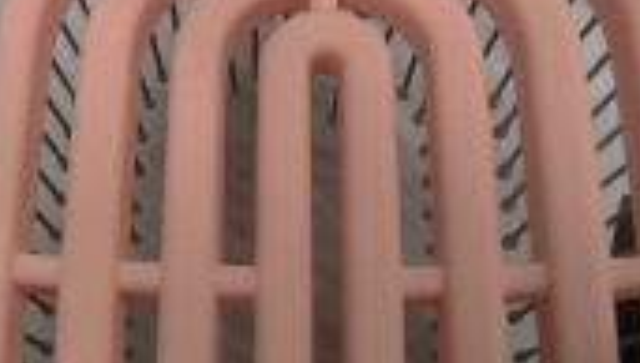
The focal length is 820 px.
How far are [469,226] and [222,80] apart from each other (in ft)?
0.089

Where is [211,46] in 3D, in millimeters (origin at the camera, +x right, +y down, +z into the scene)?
(-11, -13, 80)

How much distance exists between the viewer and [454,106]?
7.8 centimetres

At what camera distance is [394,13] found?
8.4 cm

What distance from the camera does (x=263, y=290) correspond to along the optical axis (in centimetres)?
7.2

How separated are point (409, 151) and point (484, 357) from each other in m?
0.048

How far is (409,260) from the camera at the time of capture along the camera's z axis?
0.109 metres

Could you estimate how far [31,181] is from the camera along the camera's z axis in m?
0.073

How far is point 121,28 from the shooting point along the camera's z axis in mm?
79

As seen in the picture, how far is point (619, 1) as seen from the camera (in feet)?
0.260

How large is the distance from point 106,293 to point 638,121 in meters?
0.049

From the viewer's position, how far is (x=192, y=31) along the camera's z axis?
3.15 inches

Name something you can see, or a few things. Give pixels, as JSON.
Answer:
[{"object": "pink brush", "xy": [331, 282]}]

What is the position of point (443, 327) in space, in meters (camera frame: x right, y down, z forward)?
(0.011, 0.013, 0.072)

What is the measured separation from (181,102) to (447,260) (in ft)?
0.093
